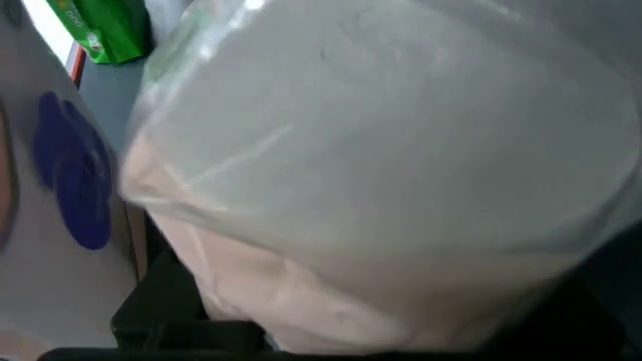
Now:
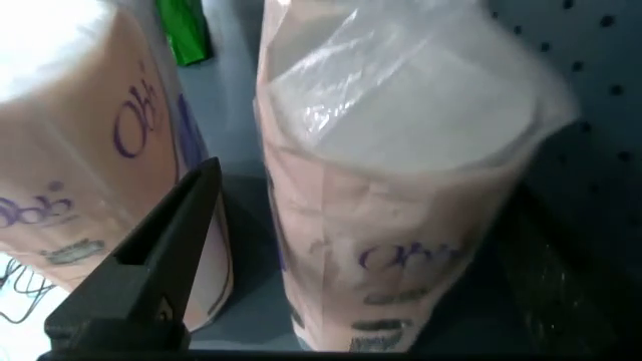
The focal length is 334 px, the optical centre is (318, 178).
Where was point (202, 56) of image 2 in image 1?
[139, 54]
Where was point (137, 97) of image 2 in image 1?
out of view
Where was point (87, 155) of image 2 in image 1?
out of view
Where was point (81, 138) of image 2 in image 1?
out of view
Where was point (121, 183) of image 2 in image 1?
out of view
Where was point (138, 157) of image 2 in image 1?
out of view
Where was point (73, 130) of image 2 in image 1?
out of view
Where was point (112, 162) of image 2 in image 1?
out of view
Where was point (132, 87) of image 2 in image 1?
out of view
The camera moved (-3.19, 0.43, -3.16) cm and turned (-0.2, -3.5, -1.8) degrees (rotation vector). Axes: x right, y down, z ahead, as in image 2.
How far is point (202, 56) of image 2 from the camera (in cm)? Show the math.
In image 1: (139, 54)
Lens distortion: small
Corrected for the turn = (139, 54) rotated by (0.2, 3.5, 1.8) degrees = (168, 51)
Disparity in x = 168 - 202 = -34 px
Pixels from centre = 168 - 318 = -150 px
Depth = (focal length * move right - pixels from centre * move ahead) / disparity = (334 * (-3.19) - (-150) * (-3.16)) / (-34) = (-1065.46 - 474) / (-34) = -1539.46 / (-34) = 45.3 cm
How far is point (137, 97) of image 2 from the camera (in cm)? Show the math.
In image 1: out of view, so can't triangulate
Depth ~ 13.1 cm
